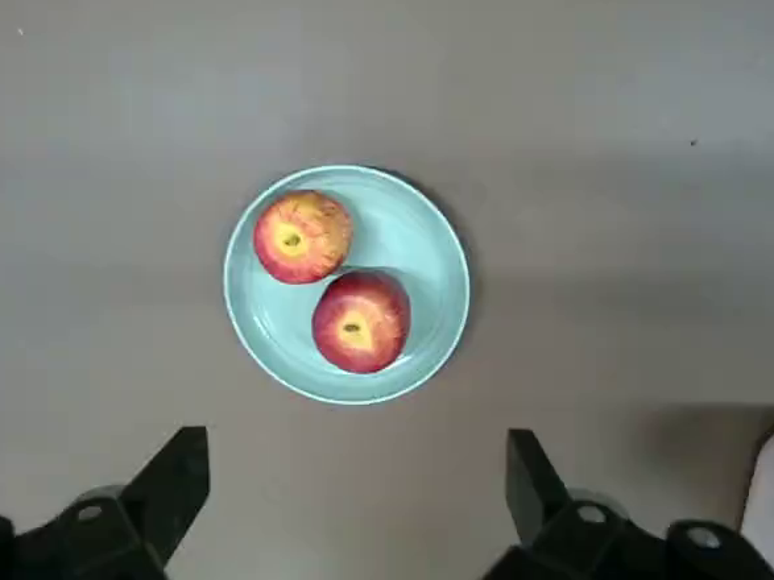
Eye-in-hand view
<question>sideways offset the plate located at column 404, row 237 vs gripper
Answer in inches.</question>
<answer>Right: 0.7 in</answer>
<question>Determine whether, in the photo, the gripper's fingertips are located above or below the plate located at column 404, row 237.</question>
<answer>Below</answer>
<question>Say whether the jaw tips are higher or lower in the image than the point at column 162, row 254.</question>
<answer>Lower</answer>
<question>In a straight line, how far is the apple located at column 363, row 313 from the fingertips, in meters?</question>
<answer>0.213 m</answer>
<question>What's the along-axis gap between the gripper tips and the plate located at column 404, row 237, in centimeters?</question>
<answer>26.4 cm</answer>
